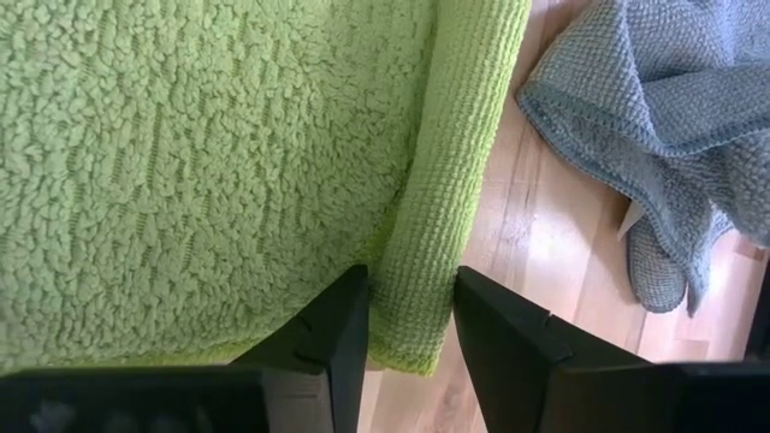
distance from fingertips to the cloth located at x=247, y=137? 6.0 cm.
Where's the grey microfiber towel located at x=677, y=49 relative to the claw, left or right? Right.
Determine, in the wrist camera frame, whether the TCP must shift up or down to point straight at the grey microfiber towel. Up.
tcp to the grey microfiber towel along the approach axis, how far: 5.9 cm.
